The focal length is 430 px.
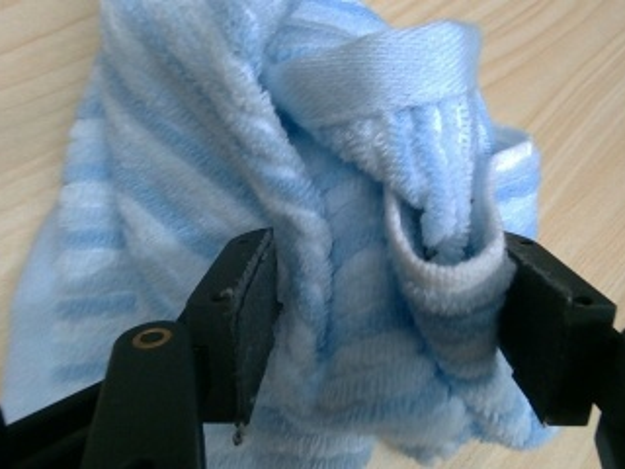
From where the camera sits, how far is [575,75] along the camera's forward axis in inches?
8.70

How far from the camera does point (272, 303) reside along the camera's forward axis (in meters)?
0.092

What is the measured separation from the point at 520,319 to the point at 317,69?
6.3 centimetres

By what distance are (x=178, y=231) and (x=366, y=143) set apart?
52mm

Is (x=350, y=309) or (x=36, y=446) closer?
(x=36, y=446)

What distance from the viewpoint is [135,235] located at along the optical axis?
10.4 centimetres

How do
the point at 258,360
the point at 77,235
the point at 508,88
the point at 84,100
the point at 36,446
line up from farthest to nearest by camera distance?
the point at 508,88
the point at 84,100
the point at 77,235
the point at 258,360
the point at 36,446

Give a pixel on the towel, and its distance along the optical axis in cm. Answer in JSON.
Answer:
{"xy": [387, 255], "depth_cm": 8.3}

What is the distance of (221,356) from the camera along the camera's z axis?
70 mm

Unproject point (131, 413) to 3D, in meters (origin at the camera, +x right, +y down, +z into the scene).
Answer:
(-0.022, 0.022, 0.053)

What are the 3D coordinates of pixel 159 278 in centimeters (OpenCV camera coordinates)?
(-3.6, 1.0, 10.2)

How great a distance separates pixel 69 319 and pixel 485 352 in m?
0.094

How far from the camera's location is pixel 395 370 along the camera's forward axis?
9.1 centimetres

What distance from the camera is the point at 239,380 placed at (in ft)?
0.234

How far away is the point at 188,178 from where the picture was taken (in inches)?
4.02

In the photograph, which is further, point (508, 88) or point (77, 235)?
point (508, 88)

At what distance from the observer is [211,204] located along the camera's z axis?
0.333 feet

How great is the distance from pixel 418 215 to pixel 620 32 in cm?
26.1
